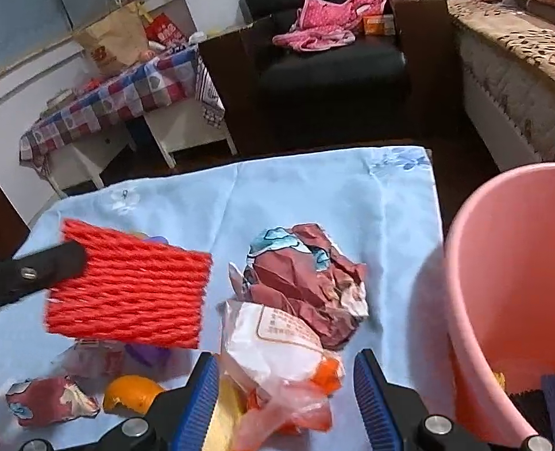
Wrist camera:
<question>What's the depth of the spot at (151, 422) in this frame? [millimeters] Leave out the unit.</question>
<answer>75</answer>
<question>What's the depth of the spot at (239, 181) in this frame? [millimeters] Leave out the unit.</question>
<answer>333</answer>
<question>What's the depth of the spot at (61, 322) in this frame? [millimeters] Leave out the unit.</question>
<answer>148</answer>
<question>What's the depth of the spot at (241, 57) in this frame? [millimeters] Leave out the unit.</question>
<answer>1198</answer>
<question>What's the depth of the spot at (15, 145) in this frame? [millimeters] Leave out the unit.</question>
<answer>1620</answer>
